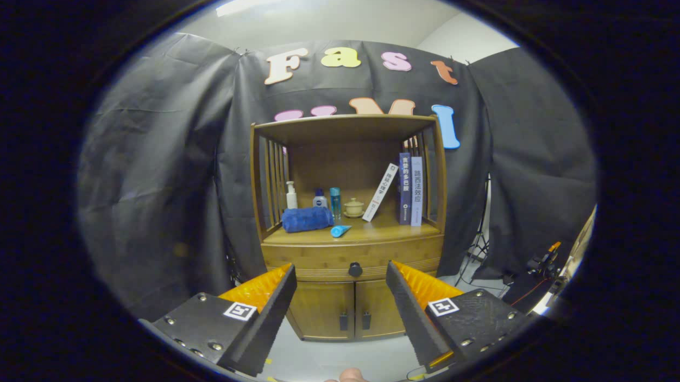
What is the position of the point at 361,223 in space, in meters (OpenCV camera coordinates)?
(0.080, 0.136, 0.631)

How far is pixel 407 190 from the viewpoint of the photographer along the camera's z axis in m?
0.56

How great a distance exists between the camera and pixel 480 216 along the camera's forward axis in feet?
3.11

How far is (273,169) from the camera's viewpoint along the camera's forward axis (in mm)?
619

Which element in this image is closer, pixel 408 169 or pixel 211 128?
pixel 408 169

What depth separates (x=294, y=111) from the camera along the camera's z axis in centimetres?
82.8

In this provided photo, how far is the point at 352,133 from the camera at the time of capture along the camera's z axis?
635mm

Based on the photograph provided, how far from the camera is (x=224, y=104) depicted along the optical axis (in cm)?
69.0

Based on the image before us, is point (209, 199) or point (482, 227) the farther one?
point (482, 227)

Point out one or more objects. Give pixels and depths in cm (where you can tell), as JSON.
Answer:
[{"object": "white square tag", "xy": [239, 310], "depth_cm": 5.8}, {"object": "brown wooden cabinet", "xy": [351, 300], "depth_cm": 50.3}, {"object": "flat dark plate", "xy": [203, 325]}, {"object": "round dark knob", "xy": [354, 269], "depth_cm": 44.7}, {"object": "person", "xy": [348, 379]}, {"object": "counter", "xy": [380, 231], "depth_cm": 53.6}]

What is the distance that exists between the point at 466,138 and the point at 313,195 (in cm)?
98.4

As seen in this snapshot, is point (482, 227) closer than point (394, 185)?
No

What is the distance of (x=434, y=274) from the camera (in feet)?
1.49

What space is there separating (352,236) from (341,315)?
1.253 feet

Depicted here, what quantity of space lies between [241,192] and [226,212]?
14.5 cm

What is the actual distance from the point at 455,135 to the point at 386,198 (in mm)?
636

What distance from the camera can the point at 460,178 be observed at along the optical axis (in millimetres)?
851

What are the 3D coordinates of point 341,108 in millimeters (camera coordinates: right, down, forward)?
(6, -491, 828)
